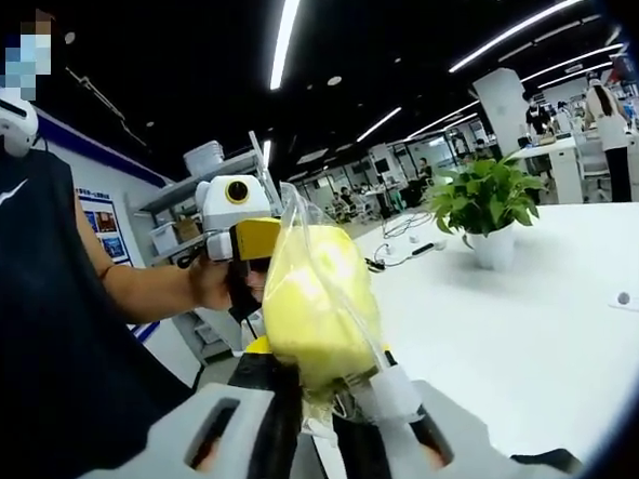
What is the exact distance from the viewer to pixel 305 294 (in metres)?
0.080

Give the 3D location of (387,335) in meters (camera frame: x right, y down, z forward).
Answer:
(0.174, 0.248, 0.531)

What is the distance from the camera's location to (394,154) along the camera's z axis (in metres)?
5.444

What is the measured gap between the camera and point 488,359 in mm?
295

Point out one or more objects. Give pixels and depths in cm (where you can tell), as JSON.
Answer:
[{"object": "potted plant", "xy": [483, 196], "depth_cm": 46.7}, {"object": "soft yellow silicone block", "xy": [314, 303], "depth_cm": 7.9}, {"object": "clear plastic bag", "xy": [294, 216]}]

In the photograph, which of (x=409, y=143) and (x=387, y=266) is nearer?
(x=387, y=266)

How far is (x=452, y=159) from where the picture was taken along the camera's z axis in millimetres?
4824

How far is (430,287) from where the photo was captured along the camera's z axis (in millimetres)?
659

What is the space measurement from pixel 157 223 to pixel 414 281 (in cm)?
292.2

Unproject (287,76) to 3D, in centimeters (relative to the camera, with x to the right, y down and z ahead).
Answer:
(-42.8, -215.8, 244.2)

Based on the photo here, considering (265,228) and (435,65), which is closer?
(265,228)

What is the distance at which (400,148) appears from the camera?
5411mm

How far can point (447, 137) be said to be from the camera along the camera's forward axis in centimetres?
479.6

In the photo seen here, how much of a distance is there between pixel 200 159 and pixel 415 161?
5.185 metres

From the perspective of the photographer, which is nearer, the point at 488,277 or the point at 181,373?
the point at 488,277

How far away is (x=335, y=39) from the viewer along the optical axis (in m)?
1.922

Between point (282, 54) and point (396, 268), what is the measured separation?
2374 millimetres

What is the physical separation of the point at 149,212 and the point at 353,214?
15.043 feet
